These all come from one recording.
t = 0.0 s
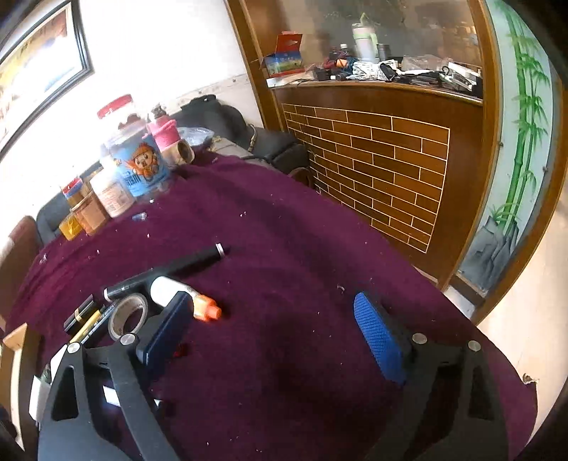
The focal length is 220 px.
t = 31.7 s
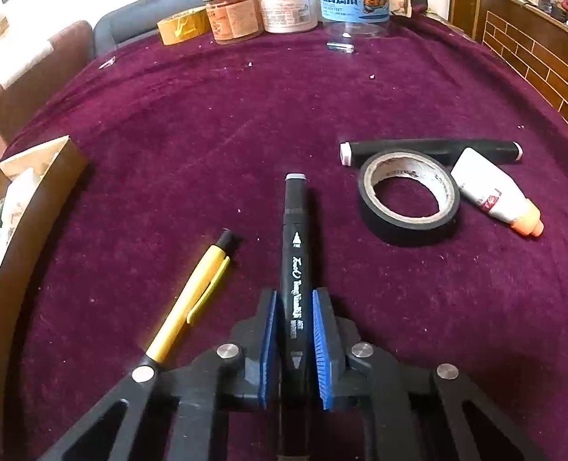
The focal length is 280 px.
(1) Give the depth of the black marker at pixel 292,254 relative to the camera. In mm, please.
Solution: 126 mm
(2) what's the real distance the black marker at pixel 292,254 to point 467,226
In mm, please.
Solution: 102 mm
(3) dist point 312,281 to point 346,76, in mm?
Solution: 212 mm
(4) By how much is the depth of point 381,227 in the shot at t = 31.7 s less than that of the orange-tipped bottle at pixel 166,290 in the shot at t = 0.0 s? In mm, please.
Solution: 40 mm
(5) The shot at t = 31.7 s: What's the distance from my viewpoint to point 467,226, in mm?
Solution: 135 mm
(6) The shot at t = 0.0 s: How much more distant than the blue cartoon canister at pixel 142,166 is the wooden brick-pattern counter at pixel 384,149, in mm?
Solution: 309 mm
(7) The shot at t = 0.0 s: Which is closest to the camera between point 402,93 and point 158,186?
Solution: Point 158,186
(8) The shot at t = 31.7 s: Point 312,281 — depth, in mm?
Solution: 122 mm
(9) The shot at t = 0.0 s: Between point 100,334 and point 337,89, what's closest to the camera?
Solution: Point 100,334
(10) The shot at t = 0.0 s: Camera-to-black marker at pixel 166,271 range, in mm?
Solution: 199 mm
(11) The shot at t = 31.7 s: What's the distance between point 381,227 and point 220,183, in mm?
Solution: 105 mm
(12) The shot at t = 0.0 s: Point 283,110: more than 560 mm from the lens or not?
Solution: Yes
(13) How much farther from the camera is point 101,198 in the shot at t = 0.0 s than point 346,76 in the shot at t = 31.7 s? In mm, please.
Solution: 129 mm
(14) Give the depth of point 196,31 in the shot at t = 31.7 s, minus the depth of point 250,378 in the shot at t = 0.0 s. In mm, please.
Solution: 282 mm
